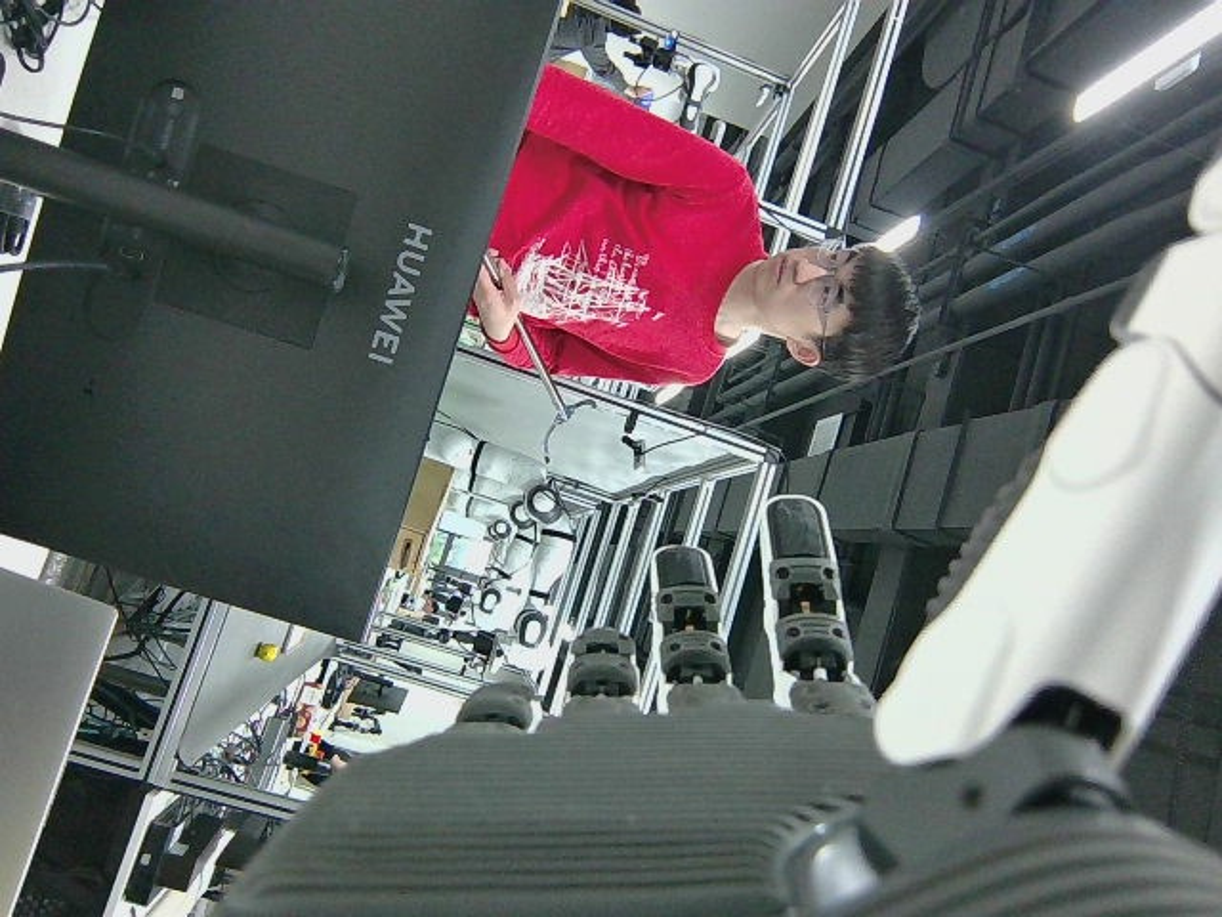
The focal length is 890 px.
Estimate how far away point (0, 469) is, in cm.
65.8
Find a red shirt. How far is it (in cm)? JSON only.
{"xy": [625, 230], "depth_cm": 153.3}
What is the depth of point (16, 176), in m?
0.555
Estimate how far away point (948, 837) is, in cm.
8.1
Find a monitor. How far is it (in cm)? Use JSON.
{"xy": [214, 430], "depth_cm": 65.9}
